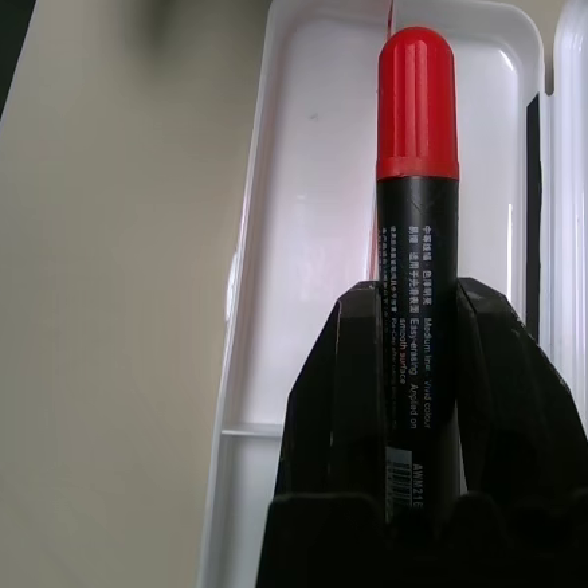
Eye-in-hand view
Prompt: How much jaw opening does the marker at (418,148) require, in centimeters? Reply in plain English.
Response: The span of the marker at (418,148) from edge to edge is 1.6 centimeters.

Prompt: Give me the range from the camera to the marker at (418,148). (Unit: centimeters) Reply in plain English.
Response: Looking through the camera, the marker at (418,148) is about 11.1 centimeters away.

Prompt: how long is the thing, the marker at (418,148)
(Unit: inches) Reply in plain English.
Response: The true length of the marker at (418,148), not its pixel size, is 4.0 inches.

